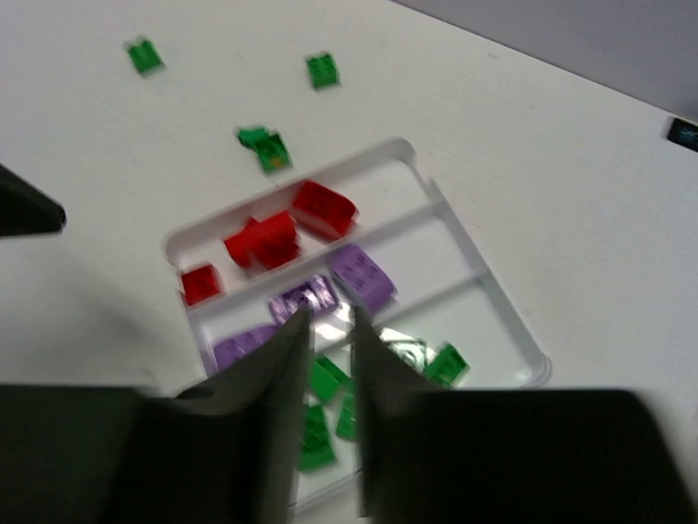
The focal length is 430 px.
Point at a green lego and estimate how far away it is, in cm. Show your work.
Position in the image: (323, 71)
Edge pixels: (318, 55), (327, 85)
Size in the image = √((327 - 318)² + (85 - 55)²) = 31 px
True size ≈ 3.6 cm
Depth = focal length · true size / size in the image = 430 · 3.6 / 31 = 49.9 cm
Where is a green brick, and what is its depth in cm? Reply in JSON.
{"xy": [449, 365], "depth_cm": 37.0}
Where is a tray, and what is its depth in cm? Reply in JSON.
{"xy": [449, 299], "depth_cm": 40.5}
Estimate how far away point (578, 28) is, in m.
0.447
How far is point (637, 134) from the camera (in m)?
0.461
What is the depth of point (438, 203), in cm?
41.3
